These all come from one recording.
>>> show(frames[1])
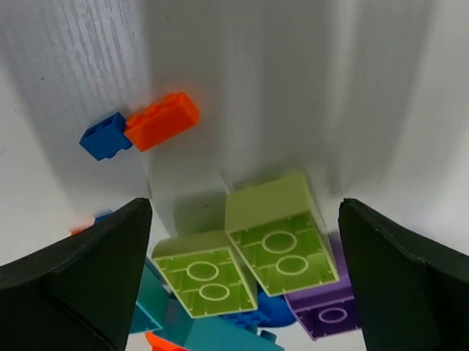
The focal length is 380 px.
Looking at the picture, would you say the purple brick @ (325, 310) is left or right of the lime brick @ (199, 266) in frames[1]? right
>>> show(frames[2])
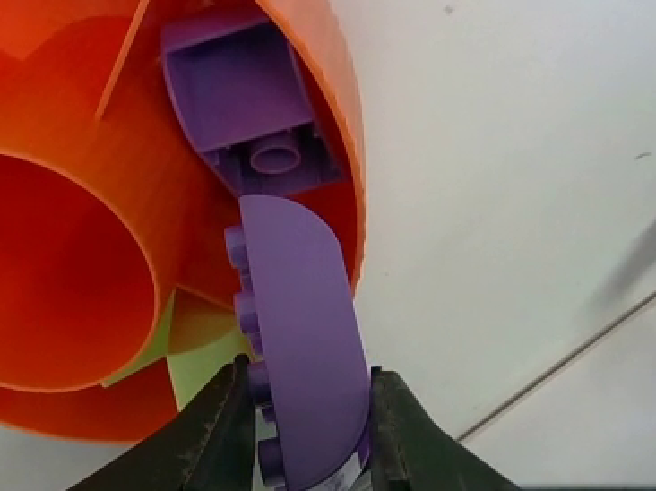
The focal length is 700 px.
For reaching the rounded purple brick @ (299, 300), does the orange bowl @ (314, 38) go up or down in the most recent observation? down
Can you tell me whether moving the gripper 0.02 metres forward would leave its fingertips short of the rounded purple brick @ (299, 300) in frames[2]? no
